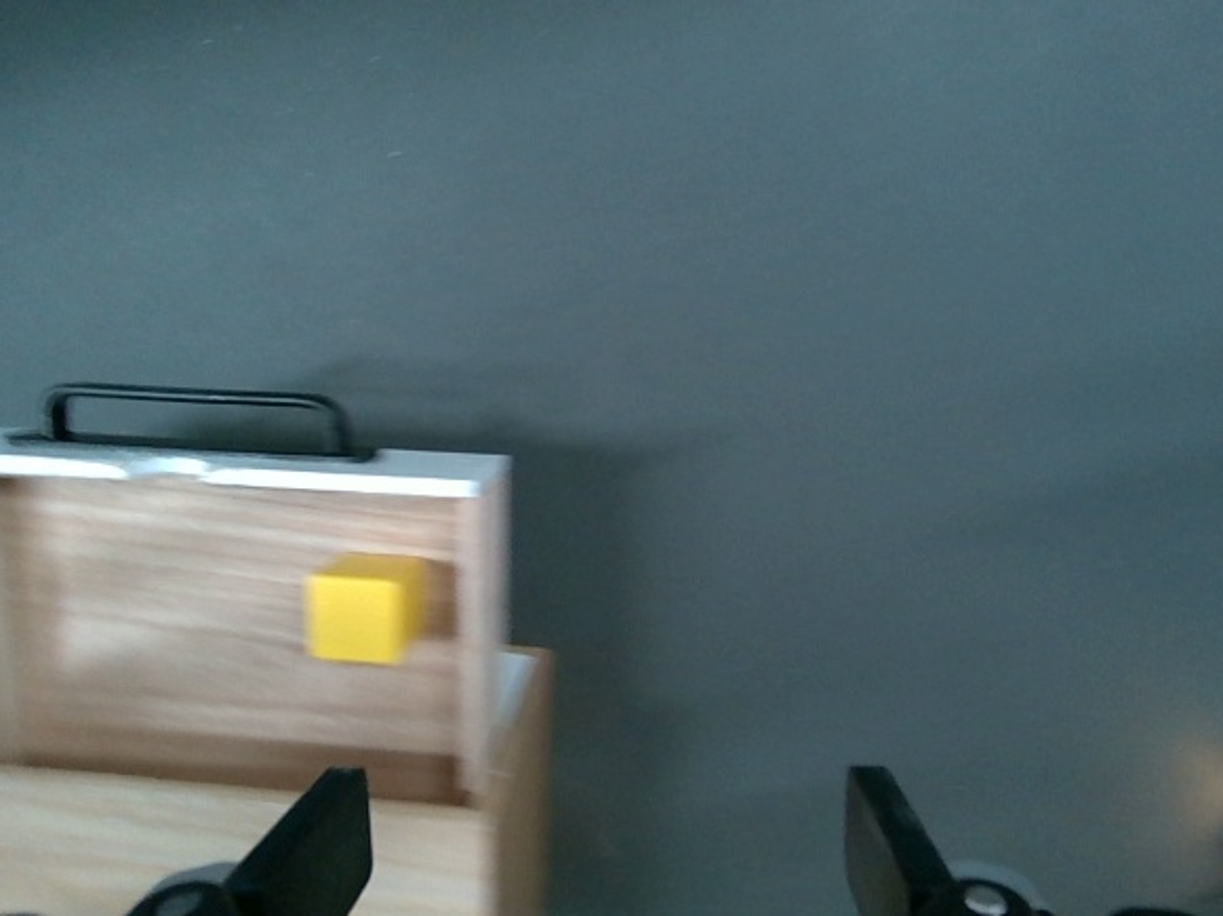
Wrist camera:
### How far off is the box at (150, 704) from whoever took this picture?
Maybe 52.5 cm.

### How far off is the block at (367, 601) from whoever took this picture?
Maybe 45.0 cm.

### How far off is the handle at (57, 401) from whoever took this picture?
Maybe 46.2 cm.

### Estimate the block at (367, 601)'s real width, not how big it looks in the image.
Approximately 6.5 cm.

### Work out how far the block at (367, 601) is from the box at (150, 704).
About 19.9 cm, straight-line.

